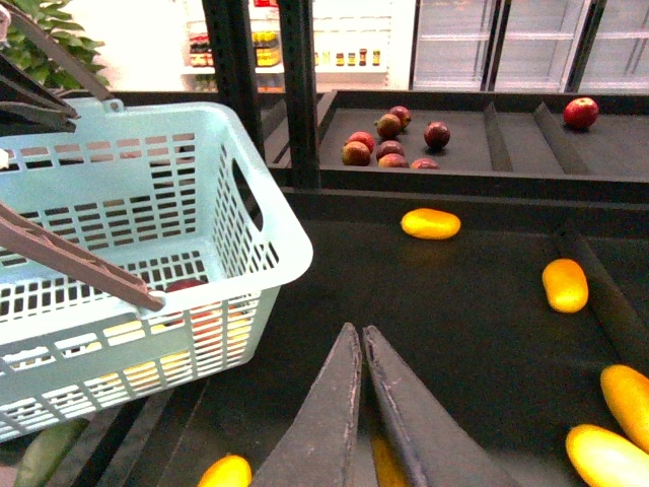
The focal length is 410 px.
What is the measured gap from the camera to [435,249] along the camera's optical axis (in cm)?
82.6

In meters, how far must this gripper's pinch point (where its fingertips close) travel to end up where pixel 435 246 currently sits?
0.769

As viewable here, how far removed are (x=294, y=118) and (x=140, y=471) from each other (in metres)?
0.667

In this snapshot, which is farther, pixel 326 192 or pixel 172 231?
pixel 326 192

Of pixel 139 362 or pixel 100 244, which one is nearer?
pixel 139 362

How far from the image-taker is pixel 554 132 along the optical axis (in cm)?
118.0

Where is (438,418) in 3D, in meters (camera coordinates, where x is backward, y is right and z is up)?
(-0.068, 0.019, -0.029)

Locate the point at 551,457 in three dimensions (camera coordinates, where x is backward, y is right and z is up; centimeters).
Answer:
(-46.9, 26.5, -24.5)

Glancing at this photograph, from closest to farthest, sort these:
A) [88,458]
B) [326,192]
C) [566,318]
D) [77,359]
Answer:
[77,359] → [88,458] → [566,318] → [326,192]

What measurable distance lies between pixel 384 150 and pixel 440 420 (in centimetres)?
105.8

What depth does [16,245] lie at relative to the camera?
201mm

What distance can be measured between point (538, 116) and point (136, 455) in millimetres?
1455

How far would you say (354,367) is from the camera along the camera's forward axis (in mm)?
80

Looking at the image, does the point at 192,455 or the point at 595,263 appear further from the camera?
the point at 595,263

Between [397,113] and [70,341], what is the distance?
121.7cm

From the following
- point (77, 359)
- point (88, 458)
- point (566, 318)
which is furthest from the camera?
point (566, 318)

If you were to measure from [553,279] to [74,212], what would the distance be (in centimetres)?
72.5

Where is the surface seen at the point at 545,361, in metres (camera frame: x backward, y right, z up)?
(-0.585, 0.321, -0.165)

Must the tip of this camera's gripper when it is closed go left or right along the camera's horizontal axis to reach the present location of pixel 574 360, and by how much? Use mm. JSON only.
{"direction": "right", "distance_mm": 357}

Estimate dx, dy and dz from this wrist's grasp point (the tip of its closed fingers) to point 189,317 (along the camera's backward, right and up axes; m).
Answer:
(-0.206, -0.111, -0.030)

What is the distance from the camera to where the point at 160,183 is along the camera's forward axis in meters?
0.503

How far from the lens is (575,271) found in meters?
0.681

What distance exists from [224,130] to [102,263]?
0.268 meters

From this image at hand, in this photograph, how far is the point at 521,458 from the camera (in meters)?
0.469

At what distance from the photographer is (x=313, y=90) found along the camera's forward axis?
32.33 inches

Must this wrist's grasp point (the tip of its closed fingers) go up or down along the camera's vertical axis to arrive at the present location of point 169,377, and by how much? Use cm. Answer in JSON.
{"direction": "down", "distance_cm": 10.5}

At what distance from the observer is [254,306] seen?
338mm
